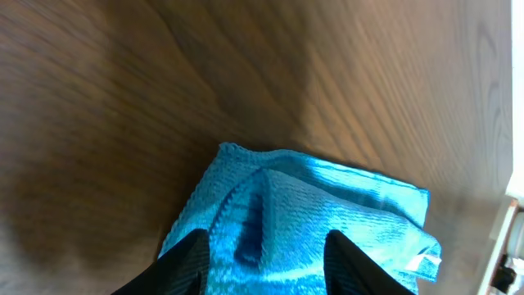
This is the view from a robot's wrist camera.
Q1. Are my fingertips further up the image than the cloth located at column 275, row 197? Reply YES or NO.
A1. NO

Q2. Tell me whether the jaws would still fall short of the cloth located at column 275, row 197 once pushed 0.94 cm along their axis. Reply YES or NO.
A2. YES

